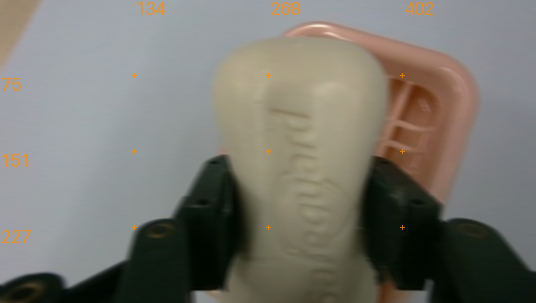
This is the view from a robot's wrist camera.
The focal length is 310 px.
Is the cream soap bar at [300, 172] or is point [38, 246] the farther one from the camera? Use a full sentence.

In terms of distance to the camera, between the cream soap bar at [300, 172] and point [38, 246] the larger belongs to point [38, 246].

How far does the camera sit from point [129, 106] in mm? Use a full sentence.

Along the camera's viewing axis, point [129, 106] is 189 mm out.

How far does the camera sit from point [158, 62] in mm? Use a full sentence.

The distance from the camera to point [158, 62] comes out to 193 mm.

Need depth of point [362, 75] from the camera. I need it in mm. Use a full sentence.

Point [362, 75] sits 77 mm from the camera.

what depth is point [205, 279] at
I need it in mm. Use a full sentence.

The estimated depth of point [205, 279] from the camera is 74 mm.

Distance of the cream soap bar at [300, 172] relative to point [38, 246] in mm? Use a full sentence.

From point [38, 246] to the cream soap bar at [300, 172] it is 181 mm.

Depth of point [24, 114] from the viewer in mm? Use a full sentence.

Measured from the camera, point [24, 114] is 206 mm away.

